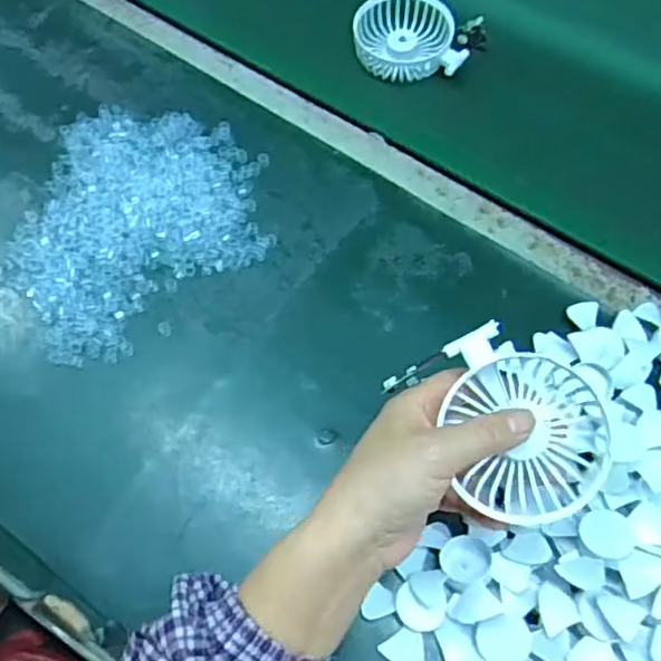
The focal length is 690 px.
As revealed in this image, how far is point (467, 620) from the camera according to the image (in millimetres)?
416

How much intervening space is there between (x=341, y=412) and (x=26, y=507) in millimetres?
228

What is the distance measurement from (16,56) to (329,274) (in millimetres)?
386

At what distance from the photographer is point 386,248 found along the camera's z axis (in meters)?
0.550

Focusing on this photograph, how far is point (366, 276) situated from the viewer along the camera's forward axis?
54.2 centimetres

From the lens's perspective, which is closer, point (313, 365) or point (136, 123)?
point (313, 365)

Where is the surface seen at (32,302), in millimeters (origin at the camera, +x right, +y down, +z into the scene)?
(-229, -22, 530)

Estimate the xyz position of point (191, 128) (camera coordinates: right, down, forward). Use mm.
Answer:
(-121, -175, 599)

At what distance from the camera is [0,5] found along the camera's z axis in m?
0.691

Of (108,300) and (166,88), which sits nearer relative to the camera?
(108,300)

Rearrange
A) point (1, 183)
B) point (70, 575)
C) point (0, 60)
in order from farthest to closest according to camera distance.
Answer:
1. point (0, 60)
2. point (1, 183)
3. point (70, 575)

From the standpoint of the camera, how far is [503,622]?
1.338 feet

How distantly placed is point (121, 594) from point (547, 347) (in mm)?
339

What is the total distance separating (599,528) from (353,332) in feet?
0.701

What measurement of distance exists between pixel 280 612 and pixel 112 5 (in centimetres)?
61.4

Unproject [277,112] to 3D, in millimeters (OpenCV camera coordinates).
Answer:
(-47, -194, 612)

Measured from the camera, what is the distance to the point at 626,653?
0.398m

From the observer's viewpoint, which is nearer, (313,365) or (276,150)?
(313,365)

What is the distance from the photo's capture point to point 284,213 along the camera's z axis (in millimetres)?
565

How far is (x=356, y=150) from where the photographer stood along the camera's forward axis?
0.592m

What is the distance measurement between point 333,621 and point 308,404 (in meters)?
0.171

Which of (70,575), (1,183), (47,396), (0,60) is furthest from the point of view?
(0,60)

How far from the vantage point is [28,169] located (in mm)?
594
